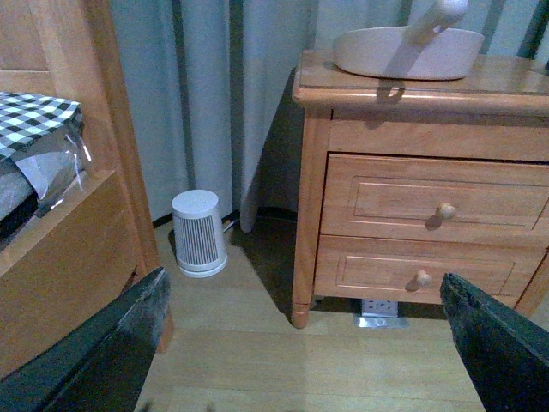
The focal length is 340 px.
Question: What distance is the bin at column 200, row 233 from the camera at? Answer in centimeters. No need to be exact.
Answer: Estimated at 81 cm.

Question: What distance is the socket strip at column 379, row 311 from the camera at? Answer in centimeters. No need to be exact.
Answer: Estimated at 74 cm.

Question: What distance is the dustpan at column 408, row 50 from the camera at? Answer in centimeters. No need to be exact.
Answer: Estimated at 44 cm.

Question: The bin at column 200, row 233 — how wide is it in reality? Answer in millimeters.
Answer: Looks like 115 mm.

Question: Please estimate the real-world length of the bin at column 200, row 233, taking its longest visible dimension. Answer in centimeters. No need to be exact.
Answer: Somewhere around 22 cm.

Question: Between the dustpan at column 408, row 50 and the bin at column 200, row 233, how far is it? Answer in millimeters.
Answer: I'd say 567 mm.

